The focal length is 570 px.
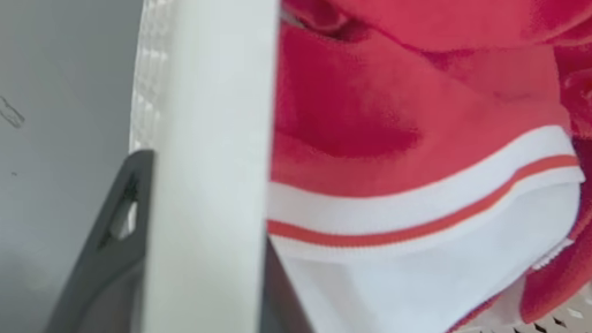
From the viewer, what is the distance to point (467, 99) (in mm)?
134

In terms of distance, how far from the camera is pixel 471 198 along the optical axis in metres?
0.13

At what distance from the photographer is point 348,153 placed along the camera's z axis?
0.12 meters

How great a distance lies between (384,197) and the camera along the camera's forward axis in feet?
0.41

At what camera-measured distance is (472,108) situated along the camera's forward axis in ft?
0.44

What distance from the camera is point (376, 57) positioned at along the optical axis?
12.5 cm

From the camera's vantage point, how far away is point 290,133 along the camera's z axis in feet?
0.41

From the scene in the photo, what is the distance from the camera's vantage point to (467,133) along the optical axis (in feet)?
0.43

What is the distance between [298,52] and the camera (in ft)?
0.41
